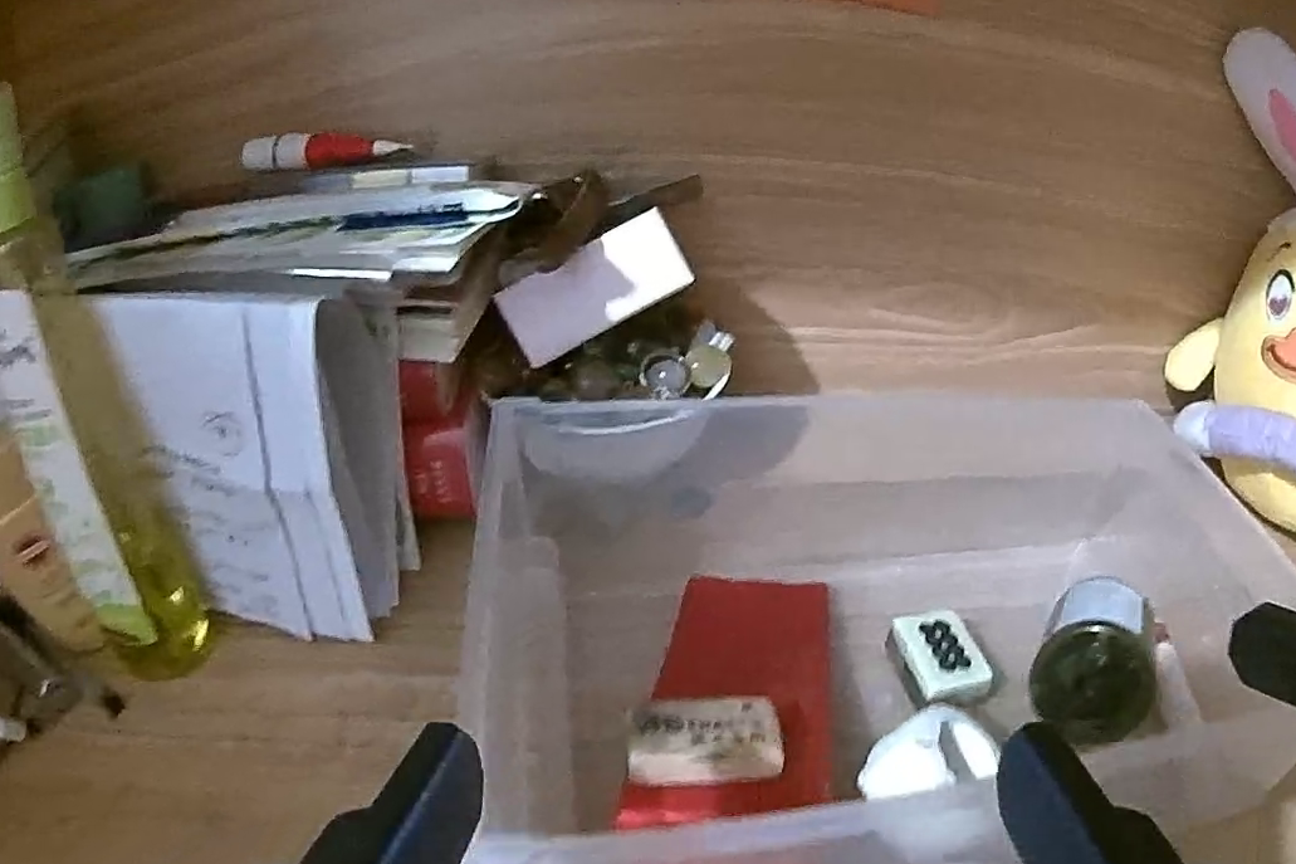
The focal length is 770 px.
Prompt: A vertical line sweeps across the photo from right to left. Which does it reach last, the mahjong tile at (940,655) or the white eraser?
Response: The white eraser.

Prompt: Viewed in portrait after a clockwise quarter-turn, does the mahjong tile at (940,655) lie toward the top or bottom?
Response: Bottom.

Prompt: Which direction, left or right, would the red booklet need to go to end up on the other side of the green bottle at (1095,675) as seen by the camera?
Response: Right.

Prompt: Does nudging the white eraser toward the right edge of the picture mean closing in on the green bottle at (1095,675) sideways?
Response: Yes.

